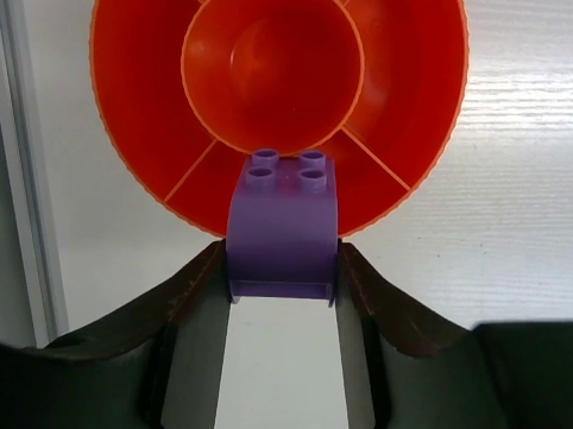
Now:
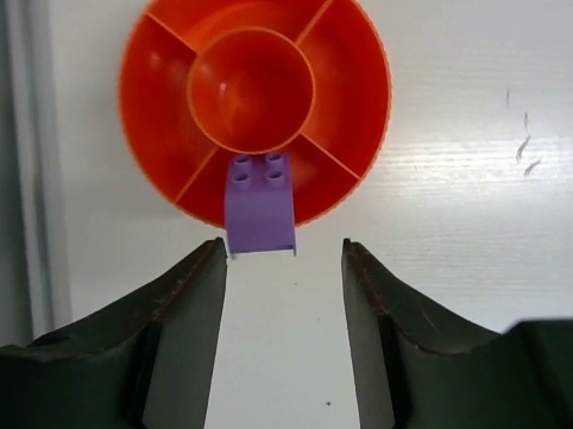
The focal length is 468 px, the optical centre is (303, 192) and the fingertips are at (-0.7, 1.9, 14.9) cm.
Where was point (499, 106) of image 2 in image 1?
out of view
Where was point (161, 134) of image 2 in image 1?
[147, 108]
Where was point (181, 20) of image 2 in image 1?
out of view
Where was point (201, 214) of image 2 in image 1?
[198, 221]
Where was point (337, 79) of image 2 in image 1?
[386, 35]
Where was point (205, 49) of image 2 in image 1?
out of view
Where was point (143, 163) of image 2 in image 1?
[122, 149]
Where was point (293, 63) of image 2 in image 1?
[334, 23]
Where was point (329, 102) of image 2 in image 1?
[374, 66]
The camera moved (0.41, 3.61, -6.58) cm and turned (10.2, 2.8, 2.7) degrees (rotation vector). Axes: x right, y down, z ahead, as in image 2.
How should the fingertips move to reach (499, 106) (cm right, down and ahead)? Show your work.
Match in image 1: out of view, so can't triangulate
Depth by eye ≈ 35.1 cm
Right of the camera ≈ 14.9 cm
Down from the camera ≈ -6.5 cm
Offset = (right, down, depth) − fingertips = (14.9, -6.5, 35.1) − (-0.7, 1.9, 14.9) = (15.6, -8.4, 20.2) cm
Would the fingertips close on that exact spot? no
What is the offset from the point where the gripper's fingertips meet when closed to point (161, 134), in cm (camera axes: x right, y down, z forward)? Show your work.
Match in image 1: (147, 108)
Lens distortion: small
Corrected for the turn = (147, 108) rotated by (-10.2, -2.8, -2.7) degrees = (122, 199)
Shift in y = 199 − 134 = 65 px
Pixels from centre = 199 − 192 = 7 px
Depth = (focal length × move down − pixels from centre × move ahead) ÷ shift = (468 × 3.61 − 7 × (-6.58)) ÷ 65 = (1689.48 − (-46.06)) ÷ 65 = 1735.54 ÷ 65 = 26.7 cm
Right of the camera = (x − centre x) × depth ÷ focal length = (161 − 303) × 26.7 ÷ 468 = -8.1 cm
Down from the camera = (y − centre y) × depth ÷ focal length = (134 − 192) × 26.7 ÷ 468 = -3.3 cm
Offset = (right, down, depth) − fingertips = (-8.1, -3.3, 26.7) − (-0.7, 1.9, 14.9) = (-7.4, -5.2, 11.8) cm
Would the fingertips close on that exact spot? no
